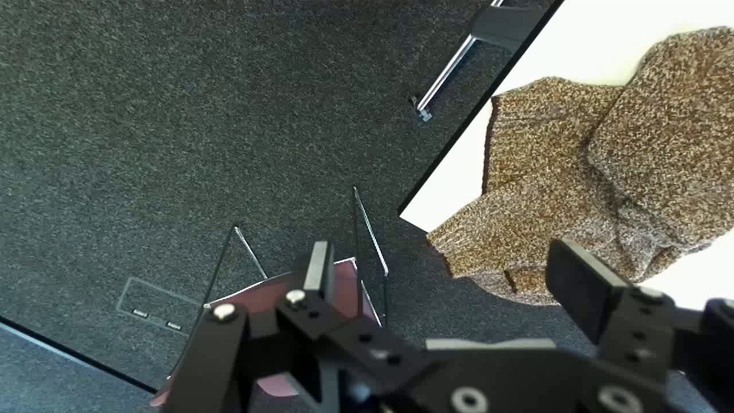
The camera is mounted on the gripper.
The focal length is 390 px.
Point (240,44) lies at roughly 119 centimetres from the camera.
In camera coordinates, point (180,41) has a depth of 118 centimetres.
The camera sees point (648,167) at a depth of 49 centimetres.
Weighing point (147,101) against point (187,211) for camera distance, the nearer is point (147,101).
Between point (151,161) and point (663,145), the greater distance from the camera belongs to point (151,161).
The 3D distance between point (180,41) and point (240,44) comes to 18 centimetres.
